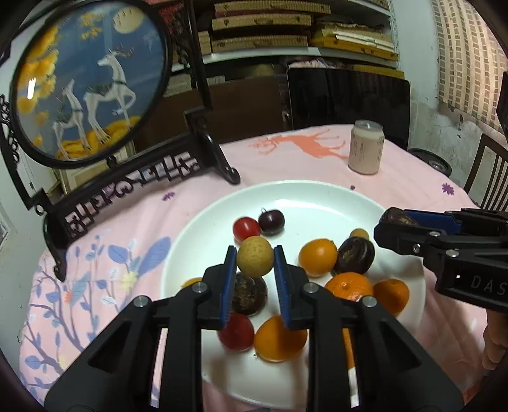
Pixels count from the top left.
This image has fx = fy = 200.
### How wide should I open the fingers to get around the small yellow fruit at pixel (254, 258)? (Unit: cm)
2.2 centimeters

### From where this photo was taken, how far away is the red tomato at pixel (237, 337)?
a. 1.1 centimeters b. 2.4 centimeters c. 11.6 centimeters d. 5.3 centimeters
c. 11.6 centimeters

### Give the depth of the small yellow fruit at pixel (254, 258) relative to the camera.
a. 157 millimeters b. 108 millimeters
b. 108 millimeters

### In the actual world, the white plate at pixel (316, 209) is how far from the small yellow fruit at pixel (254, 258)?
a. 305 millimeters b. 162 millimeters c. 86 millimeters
b. 162 millimeters

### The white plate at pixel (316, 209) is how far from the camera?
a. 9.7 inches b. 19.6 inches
a. 9.7 inches

